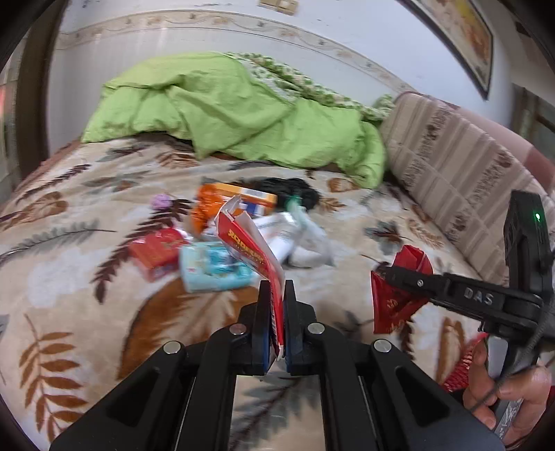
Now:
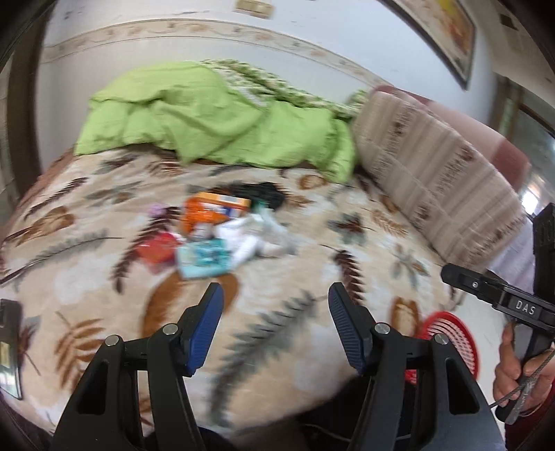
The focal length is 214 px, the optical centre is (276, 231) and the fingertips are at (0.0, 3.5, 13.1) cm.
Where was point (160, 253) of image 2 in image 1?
[160, 253]
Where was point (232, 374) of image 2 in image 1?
[248, 429]
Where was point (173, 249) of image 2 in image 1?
[177, 249]
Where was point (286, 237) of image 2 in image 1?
[324, 242]
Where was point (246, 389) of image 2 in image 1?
[266, 447]
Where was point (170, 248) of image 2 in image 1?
[174, 248]
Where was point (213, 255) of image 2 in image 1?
[229, 260]
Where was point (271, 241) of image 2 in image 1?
[305, 247]
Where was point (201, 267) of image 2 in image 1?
[212, 277]
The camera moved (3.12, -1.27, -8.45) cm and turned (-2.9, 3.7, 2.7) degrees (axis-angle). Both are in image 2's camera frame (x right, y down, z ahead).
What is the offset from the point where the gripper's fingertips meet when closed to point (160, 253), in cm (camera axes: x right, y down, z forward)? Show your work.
Match in image 1: (160, 253)
Lens distortion: too large to triangulate
Depth ≈ 29.8 cm
Right of the camera ≈ -18.2 cm
Down from the camera ≈ 3.4 cm
Offset = (right, down, depth) - fingertips = (-18.2, 3.4, 29.8) - (0.0, 3.5, 13.1) = (-18.2, -0.1, 16.7) cm
Between the fingers? no
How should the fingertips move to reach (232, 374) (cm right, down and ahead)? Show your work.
Match in image 1: (248, 429)
Lens distortion: too large to triangulate
Depth ≈ 21.0 cm
Right of the camera ≈ -5.4 cm
Down from the camera ≈ 17.2 cm
Offset = (right, down, depth) - fingertips = (-5.4, 17.2, 21.0) - (0.0, 3.5, 13.1) = (-5.4, 13.7, 7.9) cm
Between the fingers? no
